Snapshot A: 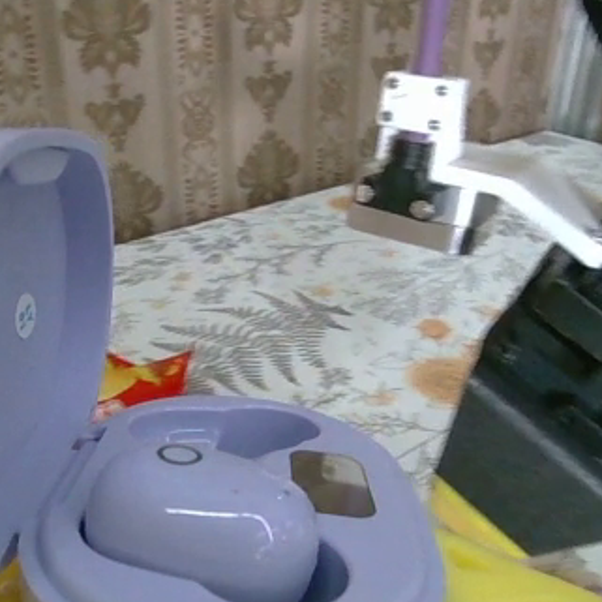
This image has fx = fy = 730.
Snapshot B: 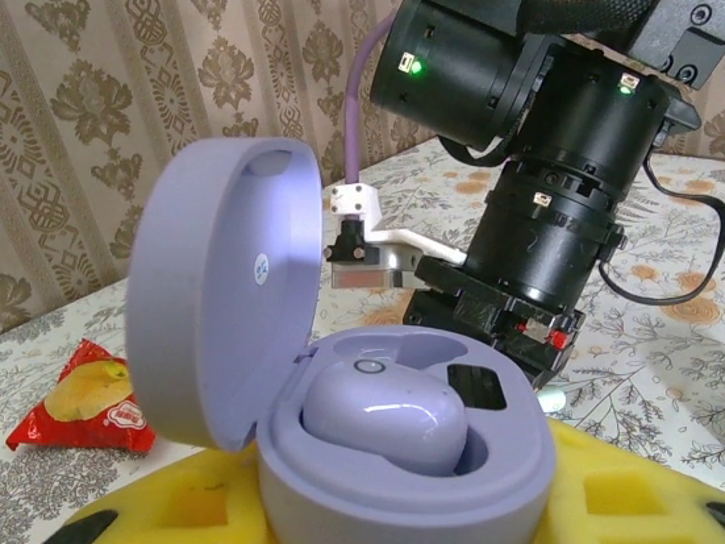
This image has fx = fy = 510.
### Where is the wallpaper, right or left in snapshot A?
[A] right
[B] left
B

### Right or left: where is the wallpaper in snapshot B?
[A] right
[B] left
B

